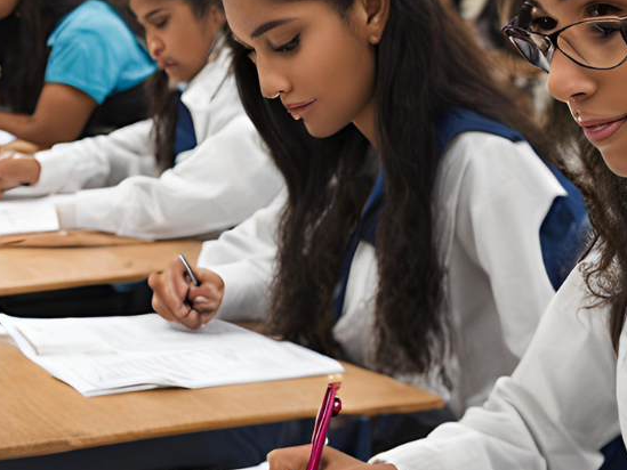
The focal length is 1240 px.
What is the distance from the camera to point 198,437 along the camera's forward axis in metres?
1.47

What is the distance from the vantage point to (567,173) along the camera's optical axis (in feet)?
5.93

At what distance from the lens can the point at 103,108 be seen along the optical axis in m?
3.71

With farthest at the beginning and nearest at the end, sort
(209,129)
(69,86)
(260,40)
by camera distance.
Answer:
(69,86) > (209,129) > (260,40)

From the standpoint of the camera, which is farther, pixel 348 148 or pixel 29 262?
pixel 29 262

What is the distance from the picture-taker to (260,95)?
194 centimetres

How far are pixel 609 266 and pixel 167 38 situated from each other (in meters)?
1.91

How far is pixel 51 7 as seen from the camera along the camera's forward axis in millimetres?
3734

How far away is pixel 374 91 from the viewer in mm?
1788

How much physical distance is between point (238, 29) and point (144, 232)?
3.07 ft

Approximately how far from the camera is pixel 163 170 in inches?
122

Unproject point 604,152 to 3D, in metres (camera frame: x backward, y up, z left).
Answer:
(-0.98, 0.07, -0.23)

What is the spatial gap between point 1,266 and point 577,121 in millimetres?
1487

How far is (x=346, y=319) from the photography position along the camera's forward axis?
6.14 feet

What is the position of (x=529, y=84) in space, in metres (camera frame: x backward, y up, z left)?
(-5.27, 0.64, -0.92)

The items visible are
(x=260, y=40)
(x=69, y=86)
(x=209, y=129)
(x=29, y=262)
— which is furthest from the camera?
(x=69, y=86)

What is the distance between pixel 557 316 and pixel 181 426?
0.45 m

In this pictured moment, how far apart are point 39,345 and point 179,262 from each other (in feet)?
0.92

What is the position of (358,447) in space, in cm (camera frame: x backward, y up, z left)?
(-152, -26, -5)

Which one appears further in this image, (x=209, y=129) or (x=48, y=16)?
(x=48, y=16)

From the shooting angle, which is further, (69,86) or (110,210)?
(69,86)

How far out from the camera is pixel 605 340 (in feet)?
4.04

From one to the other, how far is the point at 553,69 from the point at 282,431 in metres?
0.68
